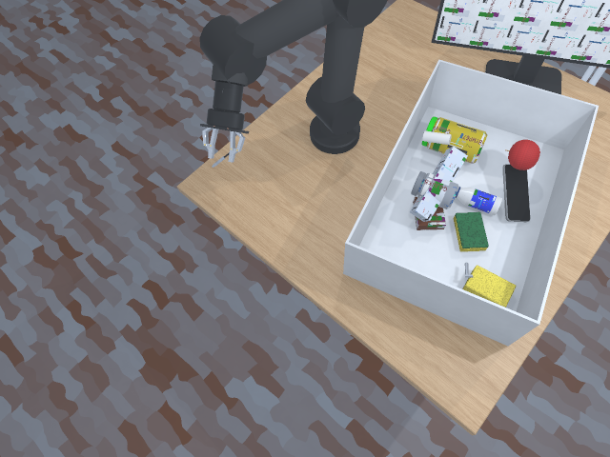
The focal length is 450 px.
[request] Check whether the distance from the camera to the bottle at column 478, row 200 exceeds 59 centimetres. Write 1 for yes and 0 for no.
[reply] 1
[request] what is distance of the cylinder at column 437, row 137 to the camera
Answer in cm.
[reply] 115.4 centimetres.
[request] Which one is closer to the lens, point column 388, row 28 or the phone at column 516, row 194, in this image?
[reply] The phone at column 516, row 194.
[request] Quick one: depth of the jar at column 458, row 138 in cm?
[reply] 116.3 centimetres.
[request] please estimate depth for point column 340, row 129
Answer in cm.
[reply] 118.3 centimetres.
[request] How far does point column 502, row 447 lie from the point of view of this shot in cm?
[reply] 153.9 centimetres.
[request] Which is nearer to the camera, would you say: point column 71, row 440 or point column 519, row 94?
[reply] Point column 519, row 94.
